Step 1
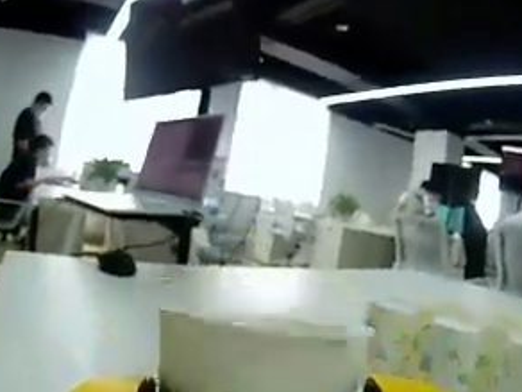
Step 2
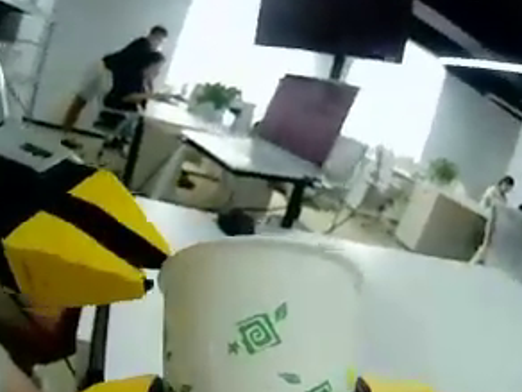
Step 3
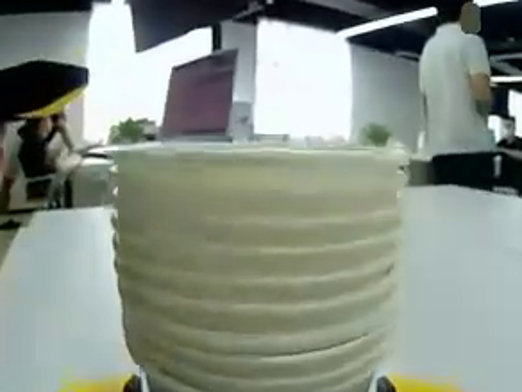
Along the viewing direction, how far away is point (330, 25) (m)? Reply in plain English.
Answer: From the viewpoint of this photo, point (330, 25) is 5.41m away.
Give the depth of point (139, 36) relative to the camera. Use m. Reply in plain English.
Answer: Point (139, 36) appears at a camera distance of 1.14m.
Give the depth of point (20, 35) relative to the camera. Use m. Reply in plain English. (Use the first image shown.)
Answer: The z-distance from the camera to point (20, 35) is 3.79m.
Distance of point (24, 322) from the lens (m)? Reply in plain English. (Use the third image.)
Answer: The distance between the lens and point (24, 322) is 0.24m.
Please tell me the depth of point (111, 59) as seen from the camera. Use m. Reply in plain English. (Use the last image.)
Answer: In camera coordinates, point (111, 59) has a depth of 4.50m.
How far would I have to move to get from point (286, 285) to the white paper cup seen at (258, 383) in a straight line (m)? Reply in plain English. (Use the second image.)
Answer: distance from point (286, 285) to the white paper cup seen at (258, 383) is roughly 0.03m
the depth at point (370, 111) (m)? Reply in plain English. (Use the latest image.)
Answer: The distance between the lens and point (370, 111) is 5.76m.
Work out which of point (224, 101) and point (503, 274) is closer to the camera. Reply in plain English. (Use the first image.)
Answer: Of point (224, 101) and point (503, 274), the camera is closer to point (503, 274).
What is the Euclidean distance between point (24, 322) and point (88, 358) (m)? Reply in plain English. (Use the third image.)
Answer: Measured in 3D, the distance from point (24, 322) to point (88, 358) is 0.08m.
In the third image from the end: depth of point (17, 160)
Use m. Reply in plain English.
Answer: Looking through the camera, point (17, 160) is about 3.03m away.
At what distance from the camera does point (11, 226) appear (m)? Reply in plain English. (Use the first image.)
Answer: Seen from the camera, point (11, 226) lies at a depth of 2.81m.
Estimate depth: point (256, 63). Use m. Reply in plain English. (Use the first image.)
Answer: The distance from the camera to point (256, 63) is 0.84m.
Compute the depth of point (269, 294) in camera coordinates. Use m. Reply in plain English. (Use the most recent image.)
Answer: The distance from the camera to point (269, 294) is 0.06m.
